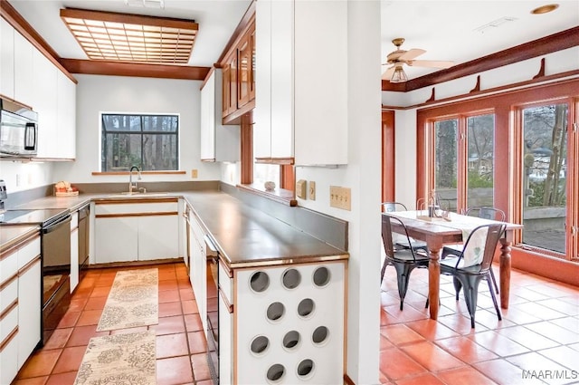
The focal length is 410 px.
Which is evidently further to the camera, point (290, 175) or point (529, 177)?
point (529, 177)

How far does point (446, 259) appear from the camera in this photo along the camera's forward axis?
3.76 meters

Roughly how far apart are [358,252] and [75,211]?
3.13m

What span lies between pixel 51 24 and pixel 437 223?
158 inches

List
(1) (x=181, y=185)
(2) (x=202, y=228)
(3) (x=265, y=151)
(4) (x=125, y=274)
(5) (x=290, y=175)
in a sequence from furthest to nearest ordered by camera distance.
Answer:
1. (1) (x=181, y=185)
2. (4) (x=125, y=274)
3. (5) (x=290, y=175)
4. (2) (x=202, y=228)
5. (3) (x=265, y=151)

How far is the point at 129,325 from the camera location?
3234 millimetres

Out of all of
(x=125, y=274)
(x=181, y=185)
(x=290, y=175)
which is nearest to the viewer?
(x=290, y=175)

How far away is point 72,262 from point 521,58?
5308 millimetres

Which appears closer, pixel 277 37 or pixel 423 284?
pixel 277 37

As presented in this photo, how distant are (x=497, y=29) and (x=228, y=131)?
9.82 feet

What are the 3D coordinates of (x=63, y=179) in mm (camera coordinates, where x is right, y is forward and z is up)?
(-2920, 5305, 164)

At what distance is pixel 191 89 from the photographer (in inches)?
227

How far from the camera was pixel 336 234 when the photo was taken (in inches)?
86.8

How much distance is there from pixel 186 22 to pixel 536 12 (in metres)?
3.14

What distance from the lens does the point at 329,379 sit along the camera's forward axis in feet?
6.95

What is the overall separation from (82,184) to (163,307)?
264 cm

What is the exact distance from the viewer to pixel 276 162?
2.26 meters

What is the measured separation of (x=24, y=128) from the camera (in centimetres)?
322

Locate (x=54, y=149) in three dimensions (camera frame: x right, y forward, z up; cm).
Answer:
(-245, 428, 44)

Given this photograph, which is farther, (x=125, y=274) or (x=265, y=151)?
(x=125, y=274)

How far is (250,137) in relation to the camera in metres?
4.59

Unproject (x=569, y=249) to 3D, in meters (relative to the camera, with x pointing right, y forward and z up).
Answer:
(3.05, 4.47, -0.62)

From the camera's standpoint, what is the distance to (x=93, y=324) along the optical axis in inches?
128
